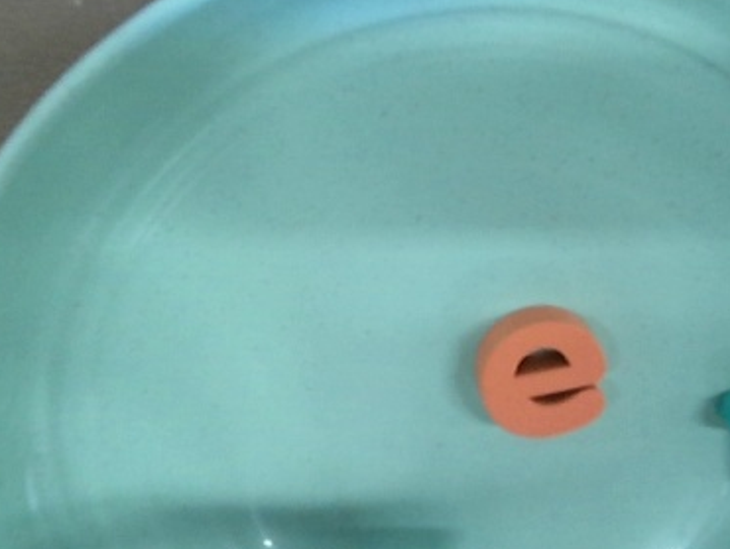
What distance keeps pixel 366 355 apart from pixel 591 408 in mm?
46

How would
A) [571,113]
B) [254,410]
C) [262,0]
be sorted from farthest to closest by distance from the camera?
[254,410] → [571,113] → [262,0]

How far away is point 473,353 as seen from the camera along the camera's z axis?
5.96 inches

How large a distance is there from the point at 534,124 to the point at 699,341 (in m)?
0.058

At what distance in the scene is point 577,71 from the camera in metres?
0.130

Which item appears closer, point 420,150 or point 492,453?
point 420,150

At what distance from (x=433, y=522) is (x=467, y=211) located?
0.071 meters

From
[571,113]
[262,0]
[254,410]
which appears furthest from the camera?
[254,410]

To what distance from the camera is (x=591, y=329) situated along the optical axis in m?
0.149

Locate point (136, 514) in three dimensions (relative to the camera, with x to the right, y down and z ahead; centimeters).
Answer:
(-4.6, 4.9, 16.0)

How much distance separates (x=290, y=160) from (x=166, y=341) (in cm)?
4.2

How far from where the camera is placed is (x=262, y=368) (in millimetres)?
152

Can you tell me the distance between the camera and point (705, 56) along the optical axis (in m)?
0.124

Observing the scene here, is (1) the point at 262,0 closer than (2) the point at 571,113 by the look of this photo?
Yes

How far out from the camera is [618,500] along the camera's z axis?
0.163 metres

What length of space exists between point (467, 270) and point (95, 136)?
6.7 centimetres

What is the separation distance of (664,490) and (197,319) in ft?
0.352

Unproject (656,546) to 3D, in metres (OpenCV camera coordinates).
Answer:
(0.068, 0.064, 0.167)

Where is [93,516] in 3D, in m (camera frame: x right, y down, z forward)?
(-0.054, 0.048, 0.157)

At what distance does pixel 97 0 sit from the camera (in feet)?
0.441

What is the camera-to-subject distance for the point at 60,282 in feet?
0.442

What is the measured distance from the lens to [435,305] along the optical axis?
0.485 feet

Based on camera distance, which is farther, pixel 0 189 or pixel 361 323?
pixel 361 323
